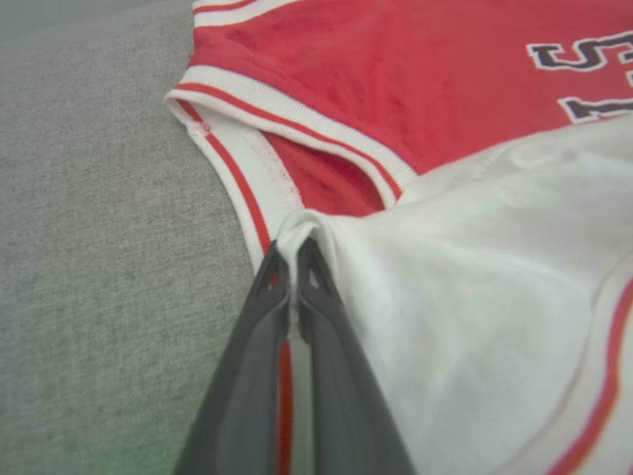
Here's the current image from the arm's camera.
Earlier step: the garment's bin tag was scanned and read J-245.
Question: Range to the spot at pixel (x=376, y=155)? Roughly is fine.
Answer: Approximately 12 centimetres.

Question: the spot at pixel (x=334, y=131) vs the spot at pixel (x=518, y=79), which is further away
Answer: The spot at pixel (x=518, y=79), I'd say.

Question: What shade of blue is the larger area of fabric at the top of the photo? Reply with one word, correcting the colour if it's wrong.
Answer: Red

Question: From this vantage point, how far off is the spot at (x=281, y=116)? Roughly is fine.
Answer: Roughly 12 centimetres.

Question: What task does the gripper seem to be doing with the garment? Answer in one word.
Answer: Folding

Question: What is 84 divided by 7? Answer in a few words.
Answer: It is 12.

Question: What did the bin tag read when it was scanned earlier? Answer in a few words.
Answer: It read J-245.

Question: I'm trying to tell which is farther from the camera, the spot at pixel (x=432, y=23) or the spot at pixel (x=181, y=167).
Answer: The spot at pixel (x=432, y=23) is farther.

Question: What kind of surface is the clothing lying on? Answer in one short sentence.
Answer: It is lying on a grey fabric surface.

